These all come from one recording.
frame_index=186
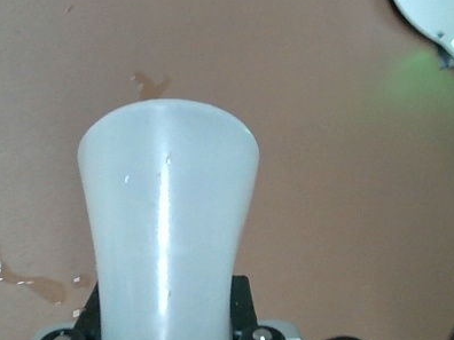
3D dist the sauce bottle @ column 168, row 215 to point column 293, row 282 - 27 centimetres
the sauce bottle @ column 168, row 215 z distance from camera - 12 centimetres
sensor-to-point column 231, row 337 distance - 13 centimetres
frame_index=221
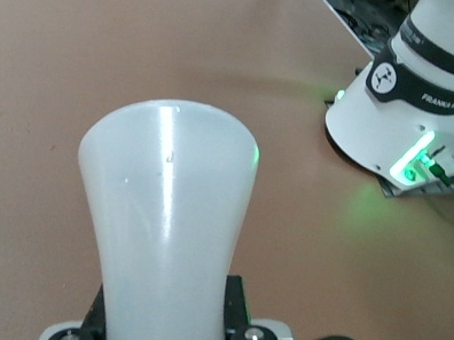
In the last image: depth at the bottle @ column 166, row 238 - 12 centimetres
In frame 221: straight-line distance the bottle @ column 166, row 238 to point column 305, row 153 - 50 centimetres
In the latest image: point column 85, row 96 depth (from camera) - 52 centimetres
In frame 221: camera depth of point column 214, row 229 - 12 centimetres
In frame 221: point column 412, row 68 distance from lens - 52 centimetres
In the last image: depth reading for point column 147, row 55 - 62 centimetres
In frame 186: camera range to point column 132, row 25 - 39 centimetres
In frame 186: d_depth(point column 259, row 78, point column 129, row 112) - 30 centimetres
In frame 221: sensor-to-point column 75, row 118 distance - 49 centimetres
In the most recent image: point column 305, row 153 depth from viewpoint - 60 centimetres
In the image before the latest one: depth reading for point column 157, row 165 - 12 centimetres
